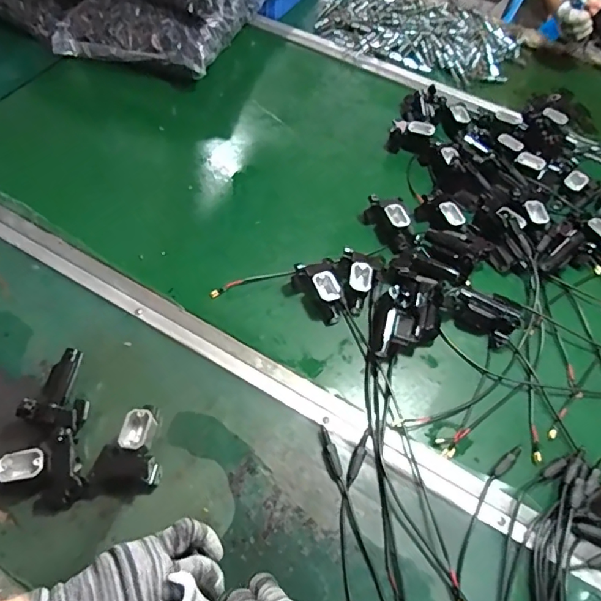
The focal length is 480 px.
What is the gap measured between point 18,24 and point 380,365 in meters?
0.934

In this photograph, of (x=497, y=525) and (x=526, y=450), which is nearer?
(x=497, y=525)

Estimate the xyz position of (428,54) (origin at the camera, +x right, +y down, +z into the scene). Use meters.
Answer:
(0.251, -0.485, 0.947)

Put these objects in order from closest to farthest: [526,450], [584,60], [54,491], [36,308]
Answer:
[54,491] → [526,450] → [36,308] → [584,60]

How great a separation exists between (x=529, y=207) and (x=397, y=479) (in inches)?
17.43

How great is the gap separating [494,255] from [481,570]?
39.4cm

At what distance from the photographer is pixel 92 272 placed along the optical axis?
2.031ft

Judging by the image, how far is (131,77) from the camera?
86.0cm

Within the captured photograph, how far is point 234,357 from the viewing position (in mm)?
562

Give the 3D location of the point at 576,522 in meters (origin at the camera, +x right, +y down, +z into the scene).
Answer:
(0.275, 0.222, 0.479)

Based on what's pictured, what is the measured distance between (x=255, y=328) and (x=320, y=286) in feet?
0.310

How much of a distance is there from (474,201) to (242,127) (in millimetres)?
393

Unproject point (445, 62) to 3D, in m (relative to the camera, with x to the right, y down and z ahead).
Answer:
(0.280, -0.461, 0.931)

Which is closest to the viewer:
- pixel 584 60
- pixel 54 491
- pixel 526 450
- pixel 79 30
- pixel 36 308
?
pixel 54 491

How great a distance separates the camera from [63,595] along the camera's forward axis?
348 millimetres

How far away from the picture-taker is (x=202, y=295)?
1.995 feet

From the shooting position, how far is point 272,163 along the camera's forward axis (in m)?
0.755

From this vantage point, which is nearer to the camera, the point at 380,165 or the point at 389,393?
the point at 389,393

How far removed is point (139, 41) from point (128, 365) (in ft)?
1.899

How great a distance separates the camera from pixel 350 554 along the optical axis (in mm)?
458

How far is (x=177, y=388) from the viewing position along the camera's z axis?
1.763 ft

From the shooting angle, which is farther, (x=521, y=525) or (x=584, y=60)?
(x=584, y=60)

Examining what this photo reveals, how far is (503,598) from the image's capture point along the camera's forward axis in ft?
1.456
